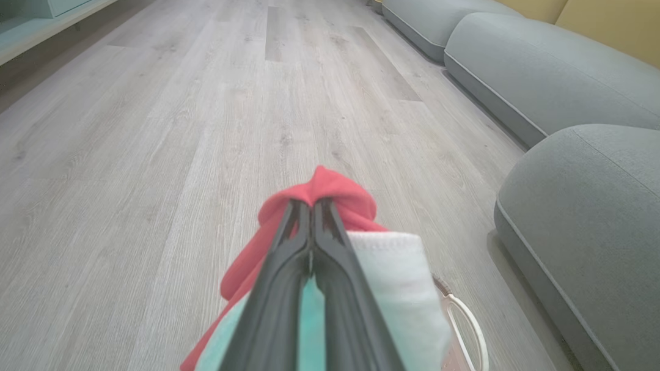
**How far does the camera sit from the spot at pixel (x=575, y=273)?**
53.5 centimetres.

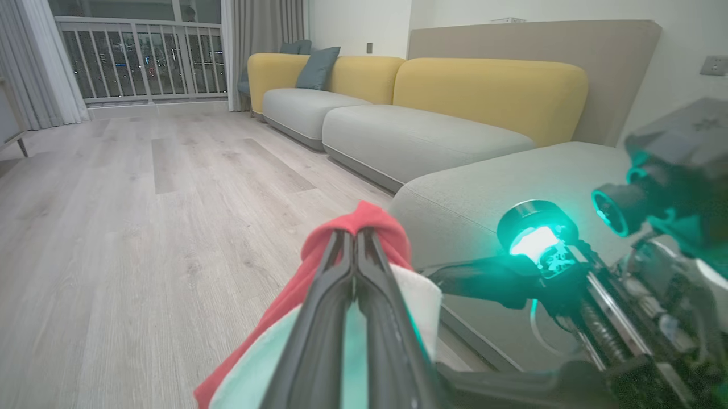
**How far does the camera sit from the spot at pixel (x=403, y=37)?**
244.6 centimetres.

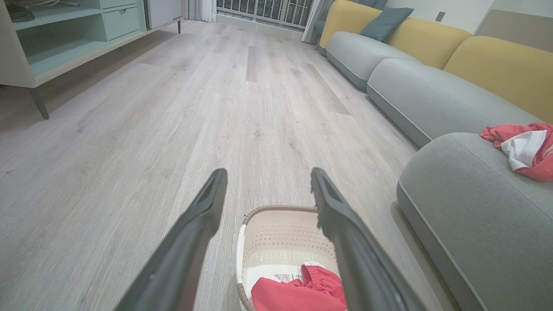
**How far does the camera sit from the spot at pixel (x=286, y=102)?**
143.2 centimetres.

